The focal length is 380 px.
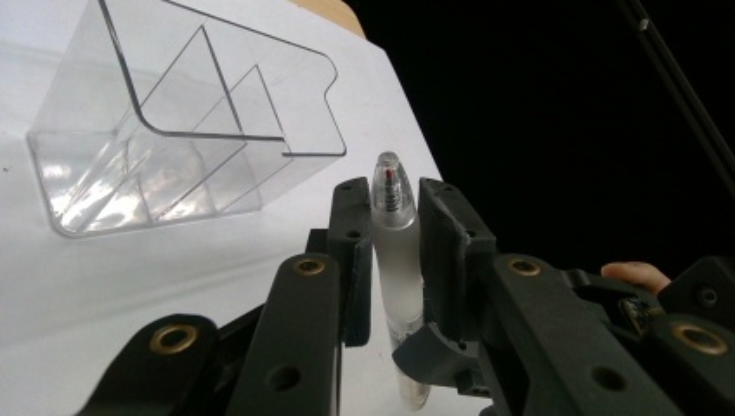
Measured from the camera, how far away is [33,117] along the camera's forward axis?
0.189 meters

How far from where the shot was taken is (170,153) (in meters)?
0.136

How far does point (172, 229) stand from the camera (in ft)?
0.726

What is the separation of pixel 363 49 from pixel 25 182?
431 millimetres

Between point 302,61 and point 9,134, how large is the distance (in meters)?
0.149

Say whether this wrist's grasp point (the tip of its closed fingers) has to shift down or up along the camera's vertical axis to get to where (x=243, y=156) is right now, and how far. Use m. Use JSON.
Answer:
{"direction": "up", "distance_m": 0.030}

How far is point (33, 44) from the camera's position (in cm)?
20.2

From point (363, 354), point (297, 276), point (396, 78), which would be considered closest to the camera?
point (297, 276)

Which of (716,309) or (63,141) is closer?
(716,309)

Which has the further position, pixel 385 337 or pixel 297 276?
pixel 385 337

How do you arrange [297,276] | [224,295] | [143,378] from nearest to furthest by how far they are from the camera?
1. [143,378]
2. [297,276]
3. [224,295]

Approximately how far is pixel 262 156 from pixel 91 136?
2.63 inches

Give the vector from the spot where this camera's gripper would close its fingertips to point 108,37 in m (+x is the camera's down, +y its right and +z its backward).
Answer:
(-0.064, -0.096, -0.011)

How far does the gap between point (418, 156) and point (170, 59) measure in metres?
0.386

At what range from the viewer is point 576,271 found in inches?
6.52

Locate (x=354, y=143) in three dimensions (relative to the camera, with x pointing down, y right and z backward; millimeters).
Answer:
(-71, -14, -412)

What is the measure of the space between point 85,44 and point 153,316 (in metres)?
0.130

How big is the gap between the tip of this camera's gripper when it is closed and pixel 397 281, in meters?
0.022

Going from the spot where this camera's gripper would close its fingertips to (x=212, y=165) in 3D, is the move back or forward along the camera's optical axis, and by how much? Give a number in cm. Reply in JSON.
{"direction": "forward", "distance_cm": 4.8}

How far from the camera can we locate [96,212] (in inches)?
6.83

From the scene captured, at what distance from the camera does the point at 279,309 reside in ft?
0.204

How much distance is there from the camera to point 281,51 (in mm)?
206

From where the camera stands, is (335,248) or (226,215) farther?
(226,215)

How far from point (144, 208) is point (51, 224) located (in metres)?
0.042

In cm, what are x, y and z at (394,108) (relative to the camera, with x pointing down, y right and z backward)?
(-14.0, 3.7, -52.5)

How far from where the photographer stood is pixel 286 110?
0.238m

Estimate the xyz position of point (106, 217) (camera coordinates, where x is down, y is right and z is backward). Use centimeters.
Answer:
(0.4, -12.6, -18.0)
